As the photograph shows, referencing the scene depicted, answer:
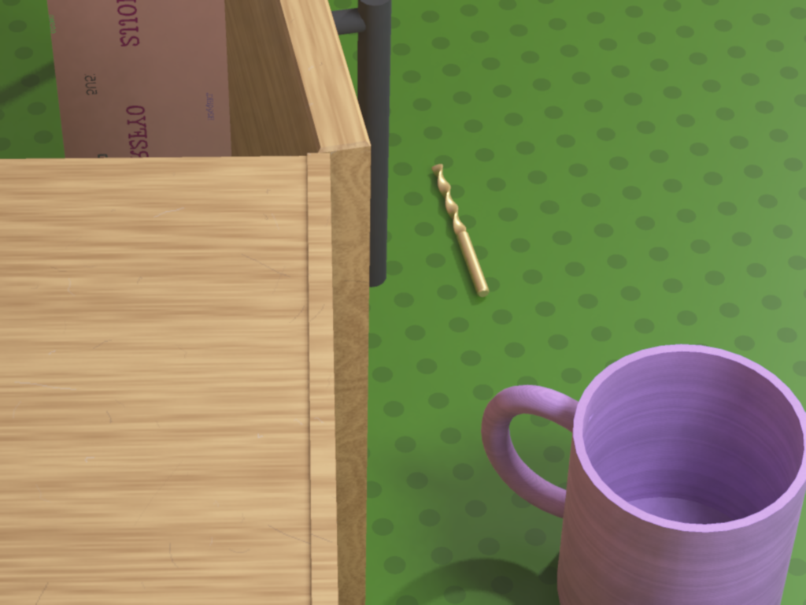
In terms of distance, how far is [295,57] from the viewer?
681 millimetres

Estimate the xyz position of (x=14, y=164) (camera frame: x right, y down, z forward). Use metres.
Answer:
(-0.100, -0.036, 0.652)

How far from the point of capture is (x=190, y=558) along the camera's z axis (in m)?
0.570

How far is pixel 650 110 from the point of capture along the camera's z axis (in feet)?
3.479

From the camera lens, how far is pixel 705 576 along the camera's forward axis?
2.714 ft

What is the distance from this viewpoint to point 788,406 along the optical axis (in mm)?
848

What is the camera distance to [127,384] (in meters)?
0.604

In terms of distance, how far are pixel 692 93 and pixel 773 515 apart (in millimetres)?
297

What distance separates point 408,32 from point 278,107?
0.369 meters

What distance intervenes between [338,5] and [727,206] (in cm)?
19.8

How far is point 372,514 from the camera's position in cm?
91.8

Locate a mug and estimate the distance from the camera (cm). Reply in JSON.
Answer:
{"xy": [671, 466], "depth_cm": 90.6}

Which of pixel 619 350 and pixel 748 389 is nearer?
pixel 748 389

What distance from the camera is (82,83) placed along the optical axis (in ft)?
3.099

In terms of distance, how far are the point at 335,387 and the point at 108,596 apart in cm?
17.8

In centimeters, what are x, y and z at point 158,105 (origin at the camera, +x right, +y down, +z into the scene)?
(-9.2, -7.4, 95.5)

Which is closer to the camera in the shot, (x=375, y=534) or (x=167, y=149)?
(x=375, y=534)

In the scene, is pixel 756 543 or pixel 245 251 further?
pixel 756 543
